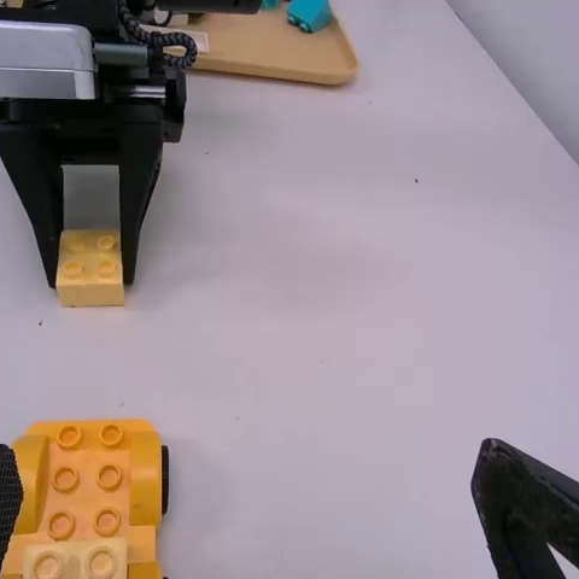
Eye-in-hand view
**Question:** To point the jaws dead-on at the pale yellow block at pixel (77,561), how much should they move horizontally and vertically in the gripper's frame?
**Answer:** 0.052 m left; 0.066 m down

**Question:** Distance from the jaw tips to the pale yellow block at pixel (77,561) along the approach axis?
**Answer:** 0.025 m

